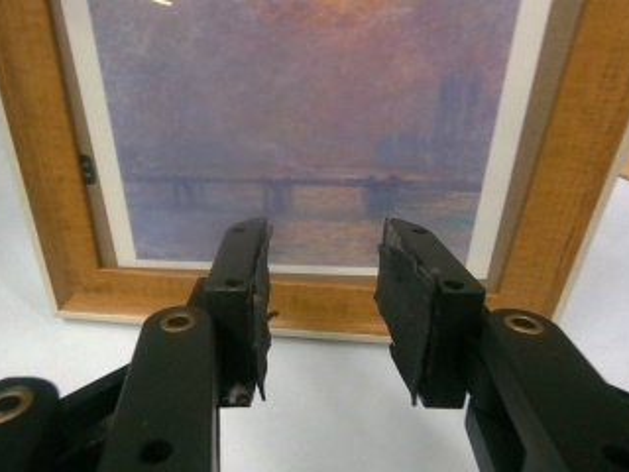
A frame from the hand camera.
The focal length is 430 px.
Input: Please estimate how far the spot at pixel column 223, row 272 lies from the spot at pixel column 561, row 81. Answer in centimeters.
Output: 14.9
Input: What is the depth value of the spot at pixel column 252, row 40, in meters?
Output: 0.154
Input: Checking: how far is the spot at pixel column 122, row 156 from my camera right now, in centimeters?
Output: 17.5
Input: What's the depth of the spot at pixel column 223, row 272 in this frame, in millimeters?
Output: 81
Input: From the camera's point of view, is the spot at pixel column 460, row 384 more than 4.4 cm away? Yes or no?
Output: Yes
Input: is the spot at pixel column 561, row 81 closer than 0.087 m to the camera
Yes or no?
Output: No
